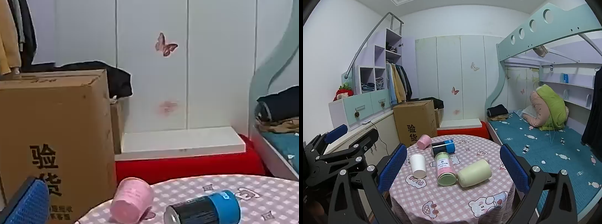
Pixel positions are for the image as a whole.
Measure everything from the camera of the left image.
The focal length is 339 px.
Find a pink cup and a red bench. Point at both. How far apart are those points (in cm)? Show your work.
Pink cup: pixel (130, 200), depth ≈ 55.2 cm
Red bench: pixel (188, 167), depth ≈ 161.8 cm
Offset in the image plane ≈ 24.1 cm
Depth offset = 161.8 - 55.2 = 106.6 cm
Total distance = √(offset in the image plane² + depth offset²) = √(24.1² + 106.6²) = 109.3 cm
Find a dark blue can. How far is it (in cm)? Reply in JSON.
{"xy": [203, 216], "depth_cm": 49.3}
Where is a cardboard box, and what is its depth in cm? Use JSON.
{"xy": [50, 150], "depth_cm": 119.2}
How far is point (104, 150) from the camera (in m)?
1.269
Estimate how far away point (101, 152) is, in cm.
124.6
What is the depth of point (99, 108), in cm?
125.4
